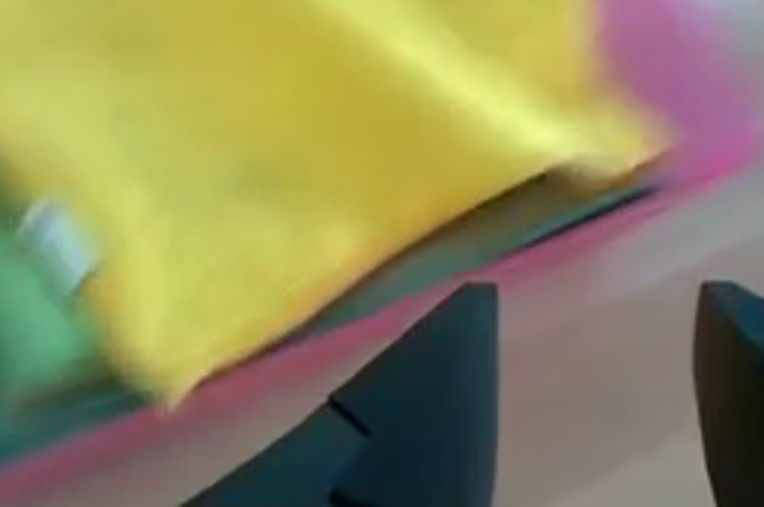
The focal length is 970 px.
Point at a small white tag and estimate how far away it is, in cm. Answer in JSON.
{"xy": [52, 234], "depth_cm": 20.6}
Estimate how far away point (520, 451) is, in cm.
29.6
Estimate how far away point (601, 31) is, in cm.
37.6
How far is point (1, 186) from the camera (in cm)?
20.9
